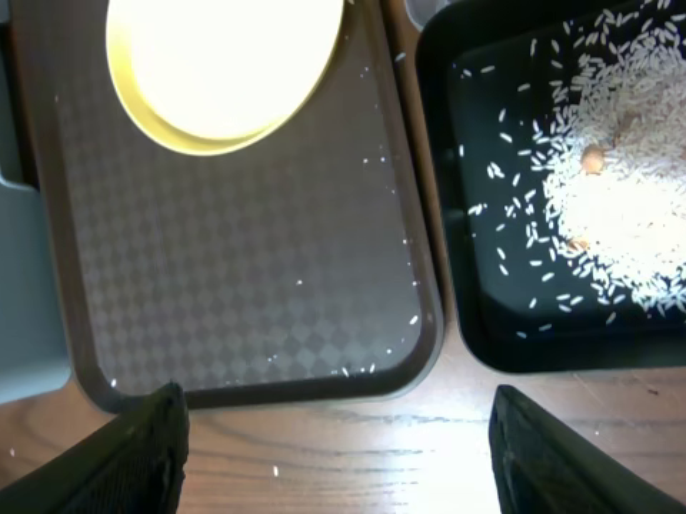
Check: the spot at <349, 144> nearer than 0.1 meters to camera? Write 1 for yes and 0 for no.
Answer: 0
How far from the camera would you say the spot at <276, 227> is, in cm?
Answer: 30.9 centimeters.
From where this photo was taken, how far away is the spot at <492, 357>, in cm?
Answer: 25.0 centimeters.
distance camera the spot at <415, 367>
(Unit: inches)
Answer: 10.9 inches.
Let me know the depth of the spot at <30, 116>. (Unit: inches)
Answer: 15.2 inches.
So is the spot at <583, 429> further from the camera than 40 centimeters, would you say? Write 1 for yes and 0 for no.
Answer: 0
